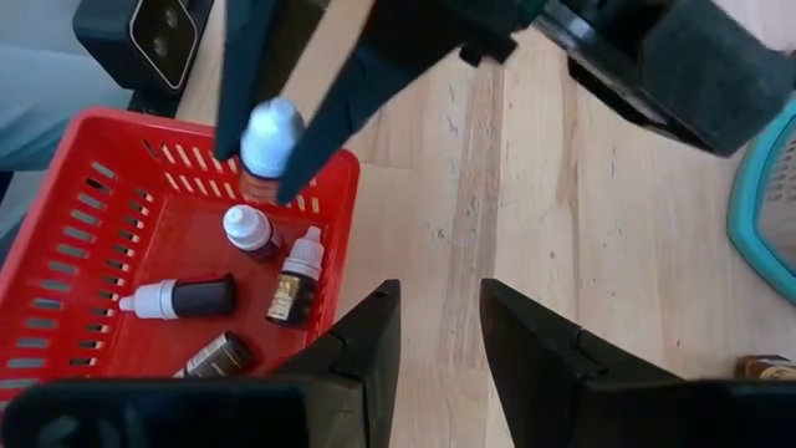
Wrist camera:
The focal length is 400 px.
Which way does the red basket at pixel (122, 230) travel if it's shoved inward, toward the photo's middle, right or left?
right
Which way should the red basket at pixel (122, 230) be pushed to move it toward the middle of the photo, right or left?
right
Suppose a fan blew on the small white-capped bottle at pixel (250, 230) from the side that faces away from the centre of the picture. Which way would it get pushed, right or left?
right
